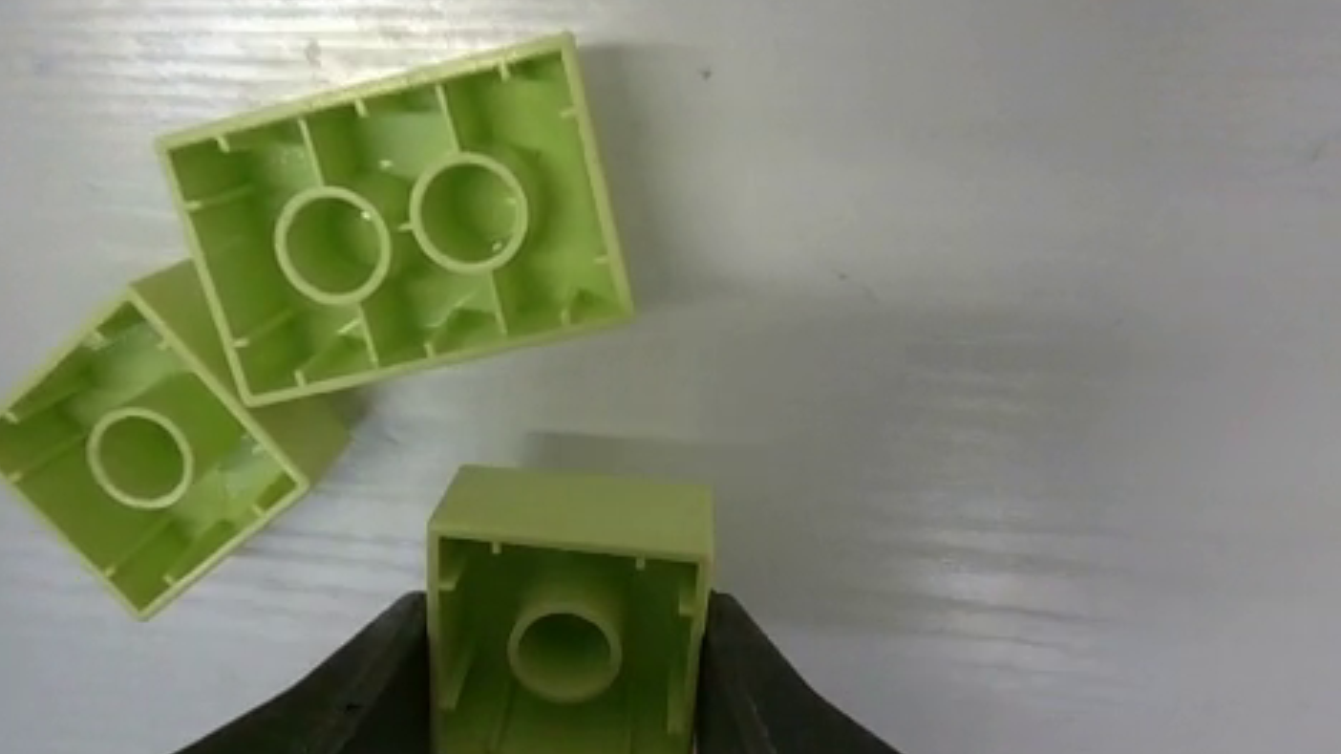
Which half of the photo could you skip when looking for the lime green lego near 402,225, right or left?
right
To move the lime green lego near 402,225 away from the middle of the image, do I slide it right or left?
left
